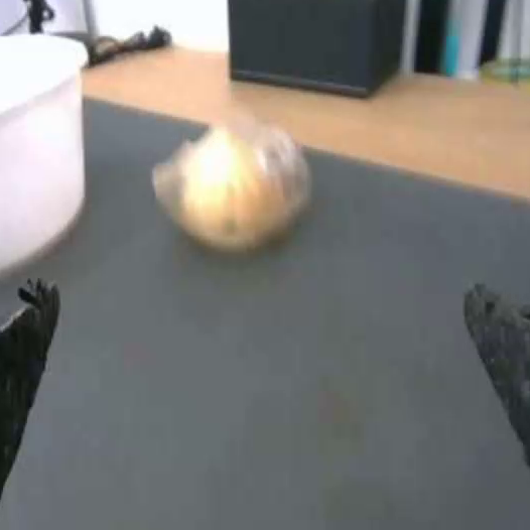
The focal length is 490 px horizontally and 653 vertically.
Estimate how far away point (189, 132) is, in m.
0.551
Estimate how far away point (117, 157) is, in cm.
51.8
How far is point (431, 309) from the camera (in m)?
0.307
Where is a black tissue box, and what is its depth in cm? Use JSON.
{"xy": [302, 33], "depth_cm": 60.4}
